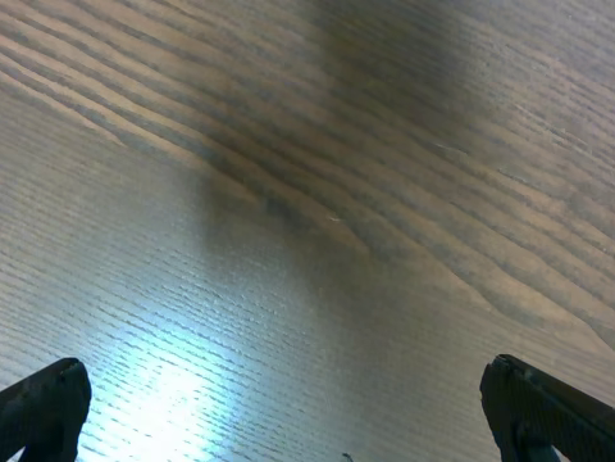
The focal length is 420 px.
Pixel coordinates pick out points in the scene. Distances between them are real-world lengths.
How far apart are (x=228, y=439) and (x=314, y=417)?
1.77 inches

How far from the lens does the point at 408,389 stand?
22.2 cm

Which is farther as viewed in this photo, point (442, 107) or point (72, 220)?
point (442, 107)

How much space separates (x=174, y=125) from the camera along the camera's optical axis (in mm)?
209

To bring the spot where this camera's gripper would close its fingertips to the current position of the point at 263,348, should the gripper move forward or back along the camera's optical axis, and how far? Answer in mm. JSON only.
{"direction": "forward", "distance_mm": 117}

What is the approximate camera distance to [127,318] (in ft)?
0.667

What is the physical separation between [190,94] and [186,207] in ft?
0.190

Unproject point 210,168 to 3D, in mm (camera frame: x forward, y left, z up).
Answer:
(211, 50, 32)

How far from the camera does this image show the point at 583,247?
23.8cm

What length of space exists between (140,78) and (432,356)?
210 millimetres

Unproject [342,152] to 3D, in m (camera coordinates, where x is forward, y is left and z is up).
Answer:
(0.220, -0.018, 0.041)

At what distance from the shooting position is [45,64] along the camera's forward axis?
0.659ft

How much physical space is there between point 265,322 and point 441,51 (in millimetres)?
173

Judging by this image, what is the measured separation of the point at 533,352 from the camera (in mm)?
232

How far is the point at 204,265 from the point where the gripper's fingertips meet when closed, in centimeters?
12.5

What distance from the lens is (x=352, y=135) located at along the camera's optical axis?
0.726ft

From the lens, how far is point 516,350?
0.231 m

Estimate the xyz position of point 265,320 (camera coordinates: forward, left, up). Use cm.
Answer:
(21.3, 2.2, -4.6)

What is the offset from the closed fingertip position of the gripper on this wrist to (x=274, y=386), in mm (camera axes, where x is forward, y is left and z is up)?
(117, 11, -46)

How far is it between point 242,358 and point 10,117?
0.549 ft

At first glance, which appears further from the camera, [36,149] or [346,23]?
[346,23]

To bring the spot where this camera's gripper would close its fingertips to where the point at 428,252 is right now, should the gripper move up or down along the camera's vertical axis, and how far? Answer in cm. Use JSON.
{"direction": "up", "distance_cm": 2.3}

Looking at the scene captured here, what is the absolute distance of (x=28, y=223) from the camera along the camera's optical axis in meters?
0.198

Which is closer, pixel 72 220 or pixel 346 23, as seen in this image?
pixel 72 220

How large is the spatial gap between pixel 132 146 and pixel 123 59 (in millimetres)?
45
